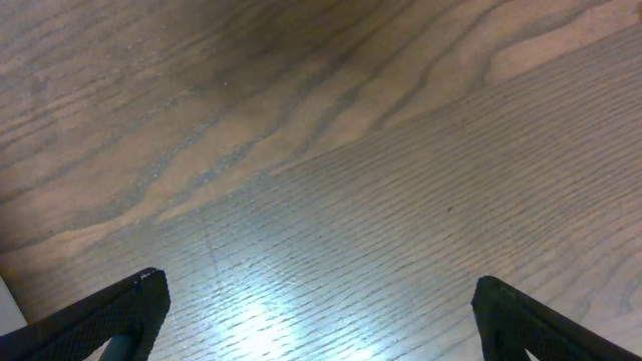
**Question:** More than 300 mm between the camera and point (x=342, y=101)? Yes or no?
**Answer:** no

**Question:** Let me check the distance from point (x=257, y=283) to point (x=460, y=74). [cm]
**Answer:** 18.1

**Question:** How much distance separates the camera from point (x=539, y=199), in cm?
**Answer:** 20.9

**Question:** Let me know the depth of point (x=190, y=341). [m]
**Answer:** 0.208

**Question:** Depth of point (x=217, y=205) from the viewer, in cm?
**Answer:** 20.0

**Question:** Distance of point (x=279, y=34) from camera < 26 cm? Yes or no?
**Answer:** yes

